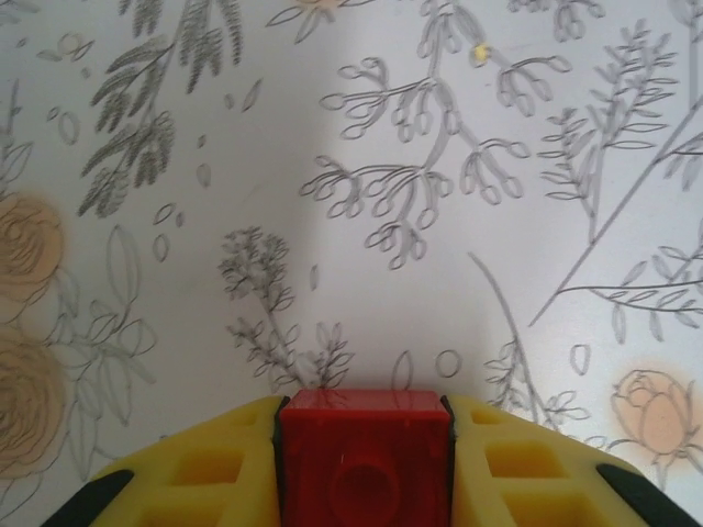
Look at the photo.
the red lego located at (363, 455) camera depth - 0.072 meters
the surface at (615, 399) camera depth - 0.097 meters
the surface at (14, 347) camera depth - 0.110 meters
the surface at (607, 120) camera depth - 0.102 meters
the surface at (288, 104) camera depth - 0.109 meters
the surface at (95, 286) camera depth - 0.110 meters
